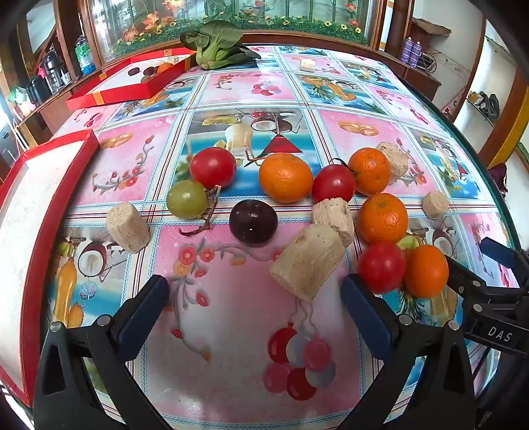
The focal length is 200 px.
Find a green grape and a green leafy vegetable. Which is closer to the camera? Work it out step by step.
Green grape: at (186, 200), depth ≈ 12.0 cm
Green leafy vegetable: at (217, 45), depth ≈ 26.6 cm
Depths: 12.0 < 26.6
Answer: green grape
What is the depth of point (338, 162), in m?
0.165
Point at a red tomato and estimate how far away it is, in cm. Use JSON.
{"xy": [383, 263], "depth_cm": 8.7}
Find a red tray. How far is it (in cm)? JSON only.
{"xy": [136, 91], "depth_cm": 23.7}
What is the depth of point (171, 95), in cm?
24.6
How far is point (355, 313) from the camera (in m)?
0.085
